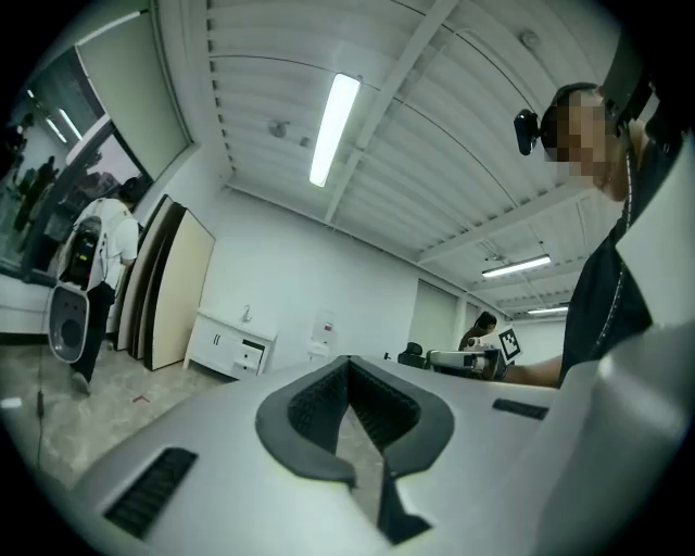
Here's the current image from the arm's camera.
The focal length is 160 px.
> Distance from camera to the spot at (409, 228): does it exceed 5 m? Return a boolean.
False
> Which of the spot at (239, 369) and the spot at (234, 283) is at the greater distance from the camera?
My answer is the spot at (234, 283).
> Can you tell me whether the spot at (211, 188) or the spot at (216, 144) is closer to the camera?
Closer: the spot at (216, 144)
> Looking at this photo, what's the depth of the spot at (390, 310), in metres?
Approximately 3.04 m.
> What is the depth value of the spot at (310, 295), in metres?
It's about 2.61 m away.
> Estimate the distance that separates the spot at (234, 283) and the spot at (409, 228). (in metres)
2.98 m or so.
